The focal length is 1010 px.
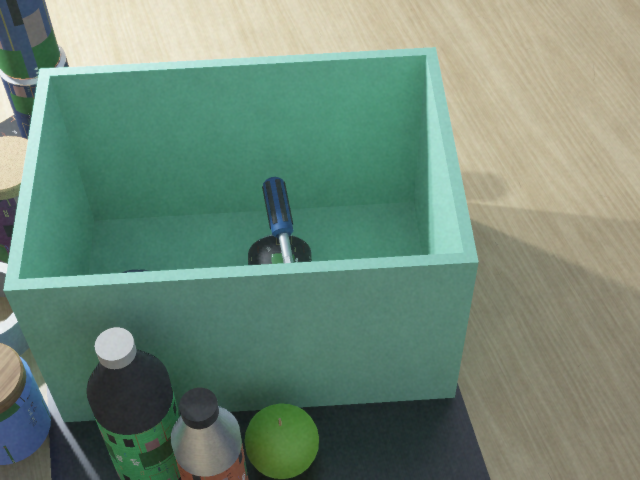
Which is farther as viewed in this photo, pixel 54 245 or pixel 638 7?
pixel 638 7

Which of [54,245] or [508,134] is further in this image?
[508,134]

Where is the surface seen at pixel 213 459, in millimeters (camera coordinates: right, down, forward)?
(-86, 177, 810)

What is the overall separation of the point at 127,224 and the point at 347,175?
9.90 inches

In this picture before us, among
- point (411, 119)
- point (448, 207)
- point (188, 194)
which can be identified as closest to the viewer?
point (448, 207)

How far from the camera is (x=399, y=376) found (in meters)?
0.944

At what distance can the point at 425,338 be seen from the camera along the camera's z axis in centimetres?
89.5

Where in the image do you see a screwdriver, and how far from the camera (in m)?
(279, 214), 1.005 m

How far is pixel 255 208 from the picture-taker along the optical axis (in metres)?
1.126

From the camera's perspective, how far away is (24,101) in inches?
43.18

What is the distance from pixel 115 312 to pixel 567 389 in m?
0.449

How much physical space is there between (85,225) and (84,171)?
0.194ft

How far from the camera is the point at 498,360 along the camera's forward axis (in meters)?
1.010

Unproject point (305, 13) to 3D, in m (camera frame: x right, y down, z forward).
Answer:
(-0.019, -0.303, 1.348)

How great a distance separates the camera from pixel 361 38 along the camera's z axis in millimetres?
1315

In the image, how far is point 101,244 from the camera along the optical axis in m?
1.104

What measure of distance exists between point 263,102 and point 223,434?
350 millimetres

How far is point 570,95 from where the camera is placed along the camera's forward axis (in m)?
1.243
